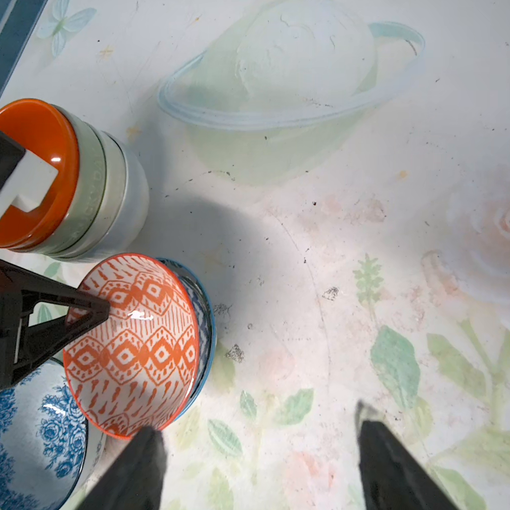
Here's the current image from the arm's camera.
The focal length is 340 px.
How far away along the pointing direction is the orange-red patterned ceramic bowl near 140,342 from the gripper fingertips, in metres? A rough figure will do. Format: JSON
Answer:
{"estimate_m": 0.14}
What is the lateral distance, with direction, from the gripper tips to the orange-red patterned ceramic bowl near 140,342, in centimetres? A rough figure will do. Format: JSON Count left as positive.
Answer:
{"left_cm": 9}
